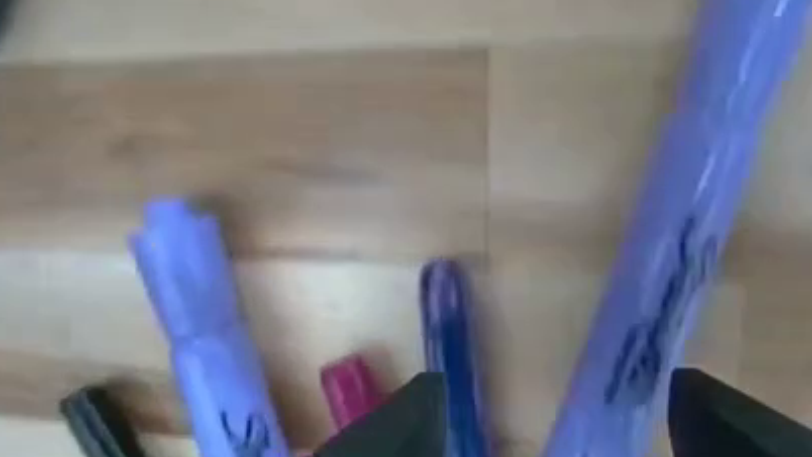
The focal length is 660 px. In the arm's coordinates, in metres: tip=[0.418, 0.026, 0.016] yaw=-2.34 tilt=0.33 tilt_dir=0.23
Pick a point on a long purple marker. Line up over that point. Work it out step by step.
Long purple marker: at (653, 284)
Where the gripper would land: (576, 378)
Error right in the image ≈ 0.013 m
Error up in the image ≈ 0.018 m
Image right, in the arm's axes = (cos(yaw), sin(yaw)) = (cos(-2.34), sin(-2.34)) = (-0.696, -0.718)
Image up, in the arm's axes = (-sin(yaw), cos(yaw)) = (0.718, -0.696)
Move = error right · image right + error up · image up = 0.013 · (-0.696, -0.718) + 0.018 · (0.718, -0.696) = (0.004, -0.022) m
Goal = tip + move = (0.418, 0.026) + (0.004, -0.022) = (0.422, 0.004) m
Length of the move = √(0.004² + (-0.022)²) = 0.022 m
Lined up before the move (within 0.02 m)? 0.022 ≥ 0.02, so no
